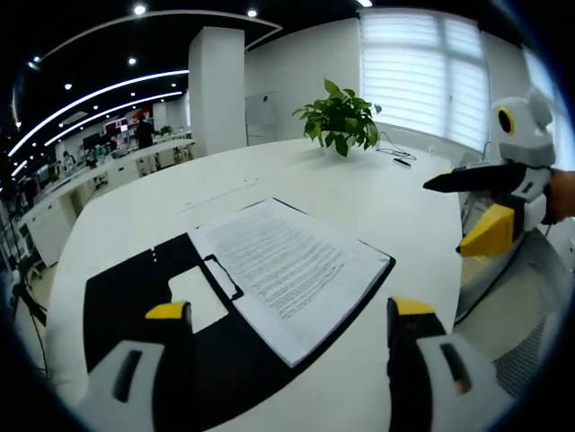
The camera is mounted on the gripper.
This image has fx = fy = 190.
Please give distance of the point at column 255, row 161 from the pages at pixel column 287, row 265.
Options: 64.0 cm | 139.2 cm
64.0 cm
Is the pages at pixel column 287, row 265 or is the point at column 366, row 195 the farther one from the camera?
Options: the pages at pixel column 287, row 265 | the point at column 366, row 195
the point at column 366, row 195
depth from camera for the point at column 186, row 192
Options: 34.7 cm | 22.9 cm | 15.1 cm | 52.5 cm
52.5 cm
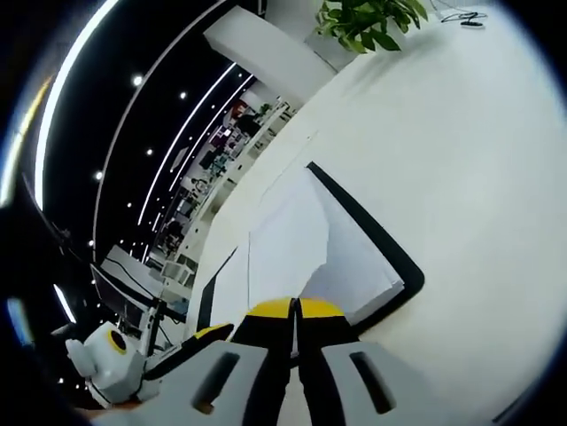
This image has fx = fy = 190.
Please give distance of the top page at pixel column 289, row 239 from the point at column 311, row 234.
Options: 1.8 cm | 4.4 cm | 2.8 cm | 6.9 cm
4.4 cm
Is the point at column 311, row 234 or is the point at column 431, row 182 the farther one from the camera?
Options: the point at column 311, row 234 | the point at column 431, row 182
the point at column 311, row 234
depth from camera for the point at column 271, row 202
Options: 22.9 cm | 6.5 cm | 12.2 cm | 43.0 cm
43.0 cm
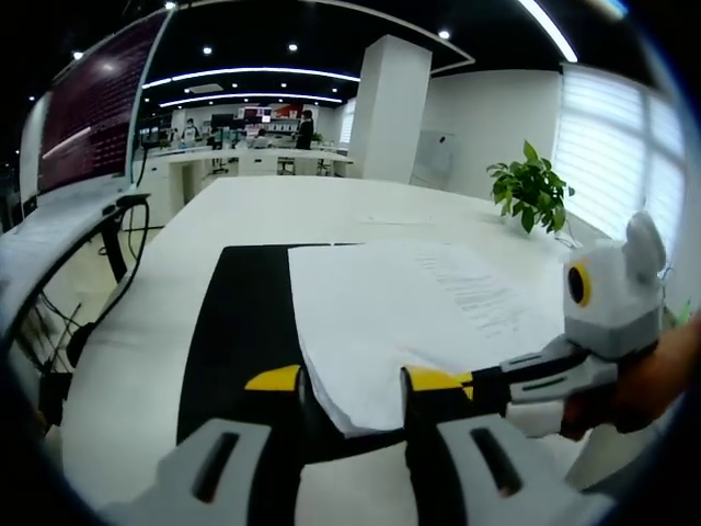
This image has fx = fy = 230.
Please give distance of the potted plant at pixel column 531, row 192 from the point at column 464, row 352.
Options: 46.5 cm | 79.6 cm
79.6 cm
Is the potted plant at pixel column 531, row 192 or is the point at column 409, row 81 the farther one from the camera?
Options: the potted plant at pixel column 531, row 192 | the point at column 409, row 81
the point at column 409, row 81
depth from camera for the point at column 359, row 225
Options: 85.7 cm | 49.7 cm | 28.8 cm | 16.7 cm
49.7 cm
